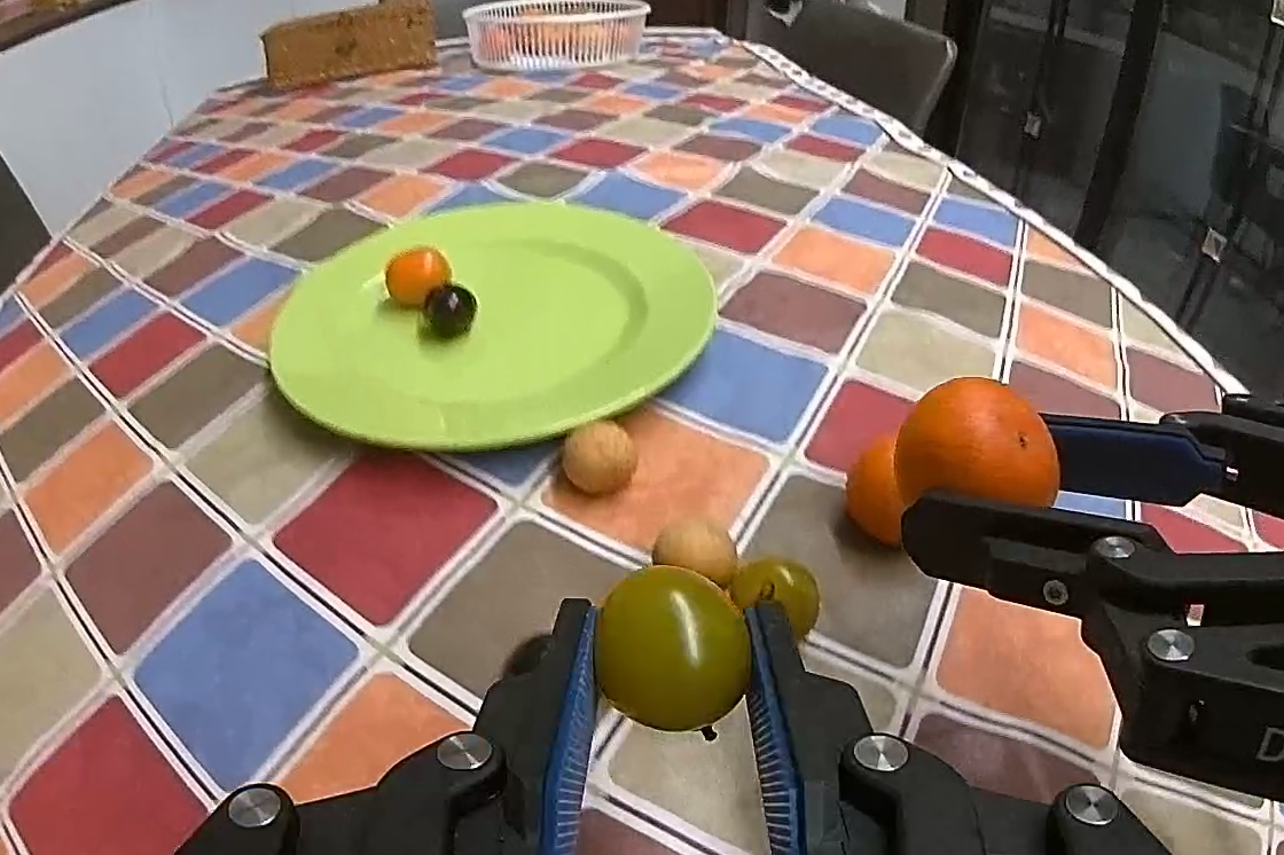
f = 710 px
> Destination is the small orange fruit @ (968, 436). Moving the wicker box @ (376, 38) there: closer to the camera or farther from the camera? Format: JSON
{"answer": "closer"}
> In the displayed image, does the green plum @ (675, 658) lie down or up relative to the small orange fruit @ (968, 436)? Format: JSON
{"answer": "down"}
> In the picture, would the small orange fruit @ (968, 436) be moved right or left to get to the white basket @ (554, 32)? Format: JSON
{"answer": "left"}
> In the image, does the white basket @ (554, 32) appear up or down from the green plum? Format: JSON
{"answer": "up"}
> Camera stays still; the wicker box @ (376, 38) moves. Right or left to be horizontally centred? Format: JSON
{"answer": "right"}
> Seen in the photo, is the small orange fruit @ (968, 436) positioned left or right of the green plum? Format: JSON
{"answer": "right"}
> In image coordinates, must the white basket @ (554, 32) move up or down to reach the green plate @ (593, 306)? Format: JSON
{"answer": "down"}
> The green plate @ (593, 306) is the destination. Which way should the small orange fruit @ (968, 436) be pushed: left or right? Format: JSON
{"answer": "left"}
